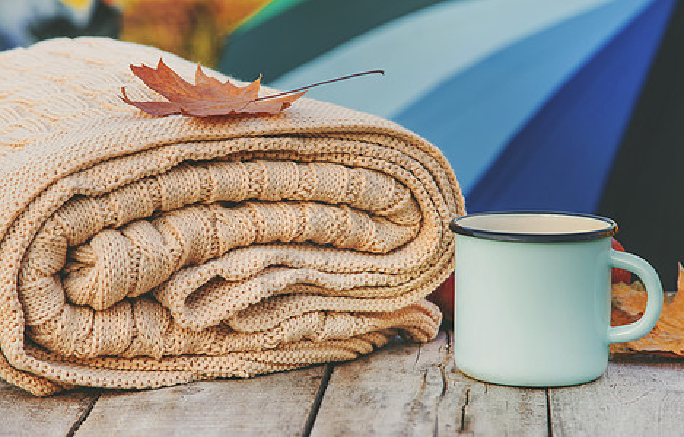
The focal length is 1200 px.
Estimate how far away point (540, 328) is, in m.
0.62
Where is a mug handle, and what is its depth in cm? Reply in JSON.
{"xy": [651, 297], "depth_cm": 63.2}
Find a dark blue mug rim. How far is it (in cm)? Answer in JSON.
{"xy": [535, 236], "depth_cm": 61.1}
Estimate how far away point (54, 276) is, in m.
0.62
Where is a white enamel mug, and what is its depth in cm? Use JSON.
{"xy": [540, 297], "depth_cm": 61.8}
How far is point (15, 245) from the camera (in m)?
0.59
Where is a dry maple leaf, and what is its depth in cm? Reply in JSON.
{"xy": [215, 95], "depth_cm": 64.4}
